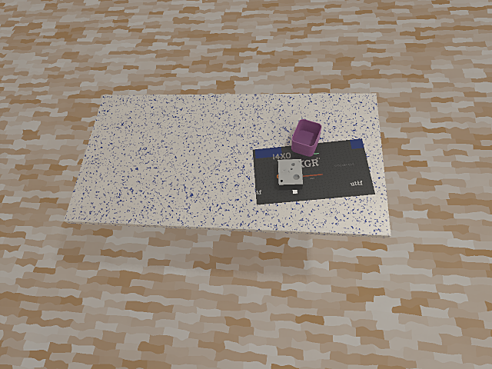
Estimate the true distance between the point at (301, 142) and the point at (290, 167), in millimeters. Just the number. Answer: 136
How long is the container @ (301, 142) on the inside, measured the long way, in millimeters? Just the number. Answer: 93
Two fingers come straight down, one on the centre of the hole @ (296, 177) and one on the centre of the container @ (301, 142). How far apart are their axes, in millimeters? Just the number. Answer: 159
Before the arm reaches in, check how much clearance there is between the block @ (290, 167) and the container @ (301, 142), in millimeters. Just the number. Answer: 41
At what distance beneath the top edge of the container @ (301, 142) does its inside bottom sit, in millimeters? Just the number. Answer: 65
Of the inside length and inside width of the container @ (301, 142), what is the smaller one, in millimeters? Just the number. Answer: 76
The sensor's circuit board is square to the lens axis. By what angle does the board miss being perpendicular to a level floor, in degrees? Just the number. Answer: 65
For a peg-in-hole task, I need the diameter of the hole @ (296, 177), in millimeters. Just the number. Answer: 21
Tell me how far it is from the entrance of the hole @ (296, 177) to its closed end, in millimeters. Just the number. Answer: 15
